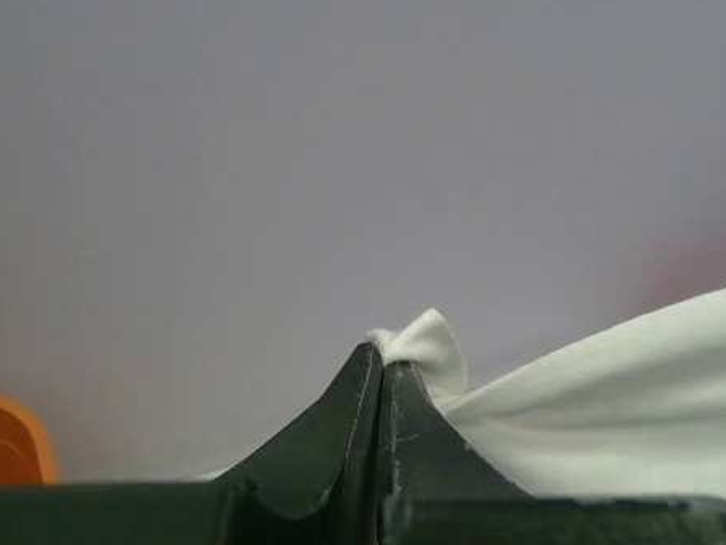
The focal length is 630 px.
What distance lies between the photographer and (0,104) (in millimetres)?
341

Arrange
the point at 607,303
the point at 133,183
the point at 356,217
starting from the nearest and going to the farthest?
the point at 133,183 → the point at 356,217 → the point at 607,303

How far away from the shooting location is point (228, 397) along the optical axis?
565 millimetres

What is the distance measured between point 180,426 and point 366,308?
190 mm

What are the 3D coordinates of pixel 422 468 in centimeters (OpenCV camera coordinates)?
(0.8, 2.5, 7.9)

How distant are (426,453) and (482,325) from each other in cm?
58.5

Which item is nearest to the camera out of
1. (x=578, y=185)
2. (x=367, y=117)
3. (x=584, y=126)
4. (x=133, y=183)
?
(x=133, y=183)

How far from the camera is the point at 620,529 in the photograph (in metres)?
0.032

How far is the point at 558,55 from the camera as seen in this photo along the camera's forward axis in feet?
1.540

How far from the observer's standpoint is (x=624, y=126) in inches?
21.71

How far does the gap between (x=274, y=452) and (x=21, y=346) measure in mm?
421

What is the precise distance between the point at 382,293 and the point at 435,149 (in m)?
0.143

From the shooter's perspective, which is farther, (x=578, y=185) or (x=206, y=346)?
(x=578, y=185)

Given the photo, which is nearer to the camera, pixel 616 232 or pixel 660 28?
pixel 660 28

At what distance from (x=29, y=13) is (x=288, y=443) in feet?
1.037

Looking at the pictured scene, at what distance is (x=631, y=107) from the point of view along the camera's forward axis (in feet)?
1.762

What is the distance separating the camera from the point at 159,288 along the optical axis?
0.459 metres

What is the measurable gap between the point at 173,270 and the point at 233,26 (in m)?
0.175

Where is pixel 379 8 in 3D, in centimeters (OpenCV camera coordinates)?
(1.0, -16.6, 39.2)

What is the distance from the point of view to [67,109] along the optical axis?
0.355 meters

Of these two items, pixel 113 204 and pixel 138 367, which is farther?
pixel 138 367

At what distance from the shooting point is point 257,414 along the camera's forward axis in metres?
0.596

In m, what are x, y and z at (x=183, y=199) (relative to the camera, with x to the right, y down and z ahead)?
(-0.116, -0.048, 0.420)
